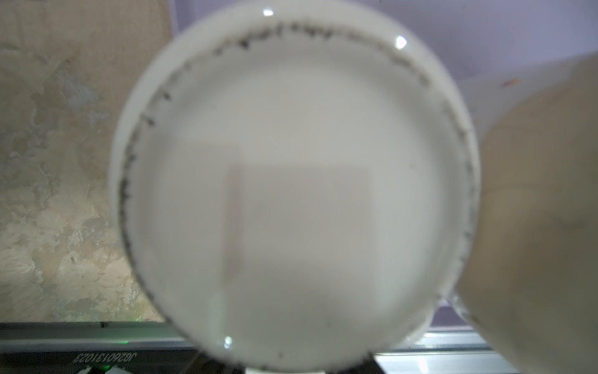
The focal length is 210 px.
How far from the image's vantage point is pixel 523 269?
0.04 meters

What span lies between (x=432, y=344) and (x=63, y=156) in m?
0.28

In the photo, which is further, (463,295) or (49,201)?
(49,201)

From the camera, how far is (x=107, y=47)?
0.11m

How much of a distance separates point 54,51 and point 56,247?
0.11 meters

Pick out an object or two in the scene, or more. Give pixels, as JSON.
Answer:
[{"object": "mug", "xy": [291, 194]}]

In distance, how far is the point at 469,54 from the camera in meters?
0.11

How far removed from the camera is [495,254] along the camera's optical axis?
4.8 cm

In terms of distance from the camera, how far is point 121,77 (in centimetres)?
11.3

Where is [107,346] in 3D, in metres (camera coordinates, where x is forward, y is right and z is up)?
(0.162, -0.139, -0.120)

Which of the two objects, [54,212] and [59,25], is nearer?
[59,25]

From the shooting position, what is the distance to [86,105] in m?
0.12

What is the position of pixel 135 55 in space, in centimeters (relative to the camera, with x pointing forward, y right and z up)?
(11.0, -7.9, 6.1)

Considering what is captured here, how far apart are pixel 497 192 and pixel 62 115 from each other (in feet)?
0.63

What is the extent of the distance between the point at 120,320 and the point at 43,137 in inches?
4.91

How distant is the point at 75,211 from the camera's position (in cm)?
13.1

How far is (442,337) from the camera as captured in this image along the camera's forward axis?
16.1cm

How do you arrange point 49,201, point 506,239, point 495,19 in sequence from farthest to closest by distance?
point 49,201 → point 495,19 → point 506,239
